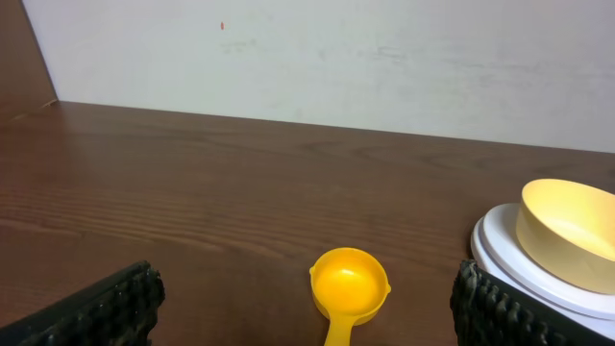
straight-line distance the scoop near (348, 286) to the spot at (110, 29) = 59.4cm.
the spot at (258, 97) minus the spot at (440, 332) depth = 34.5cm.
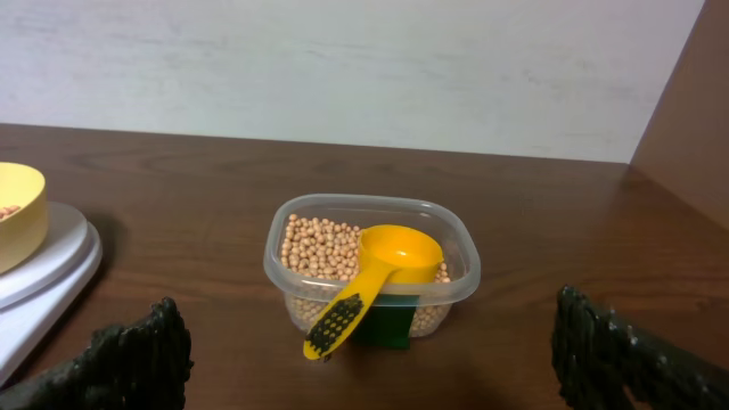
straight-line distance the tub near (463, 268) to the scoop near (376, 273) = 7.6cm.
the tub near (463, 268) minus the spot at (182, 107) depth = -28.5cm.
